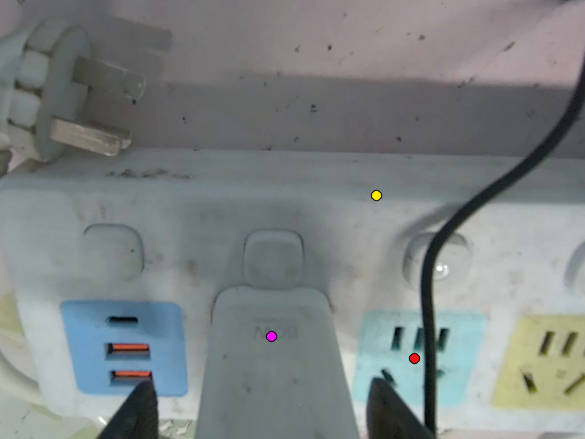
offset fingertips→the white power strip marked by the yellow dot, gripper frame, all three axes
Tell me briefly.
3.0 centimeters right, 4.3 centimeters up and 1.9 centimeters forward.
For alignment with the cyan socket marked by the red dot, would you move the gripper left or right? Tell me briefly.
Right!
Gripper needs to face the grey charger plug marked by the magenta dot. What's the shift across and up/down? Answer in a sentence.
0.4 centimeters right and 1.8 centimeters up should do it.
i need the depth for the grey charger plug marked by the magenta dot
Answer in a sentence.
The camera is 8.8 centimeters from the grey charger plug marked by the magenta dot.
